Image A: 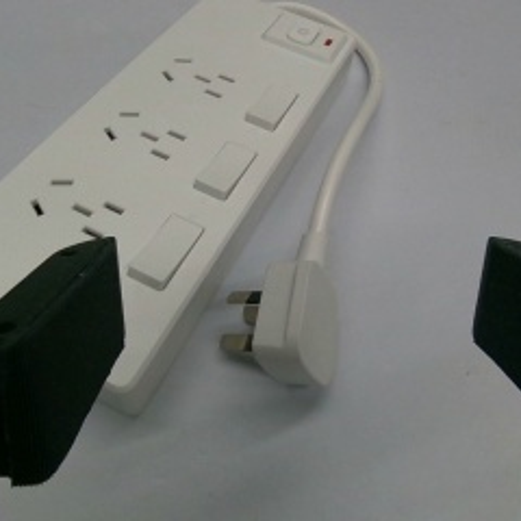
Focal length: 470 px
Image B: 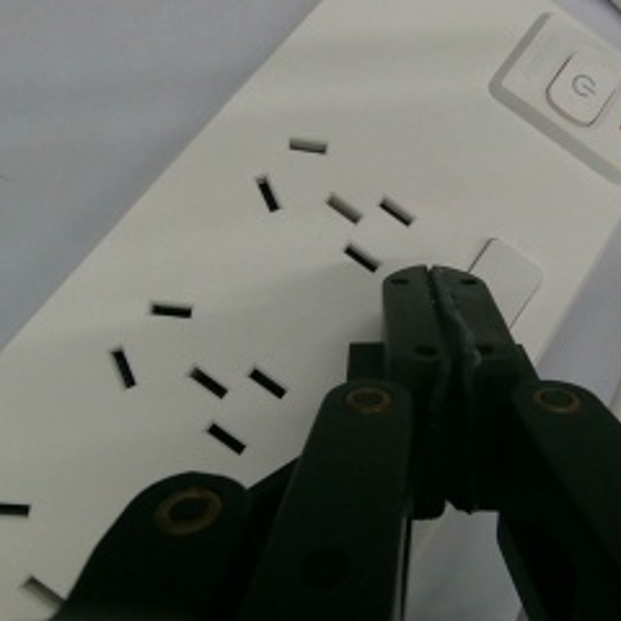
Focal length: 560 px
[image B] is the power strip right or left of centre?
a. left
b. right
b
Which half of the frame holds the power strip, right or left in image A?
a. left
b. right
a
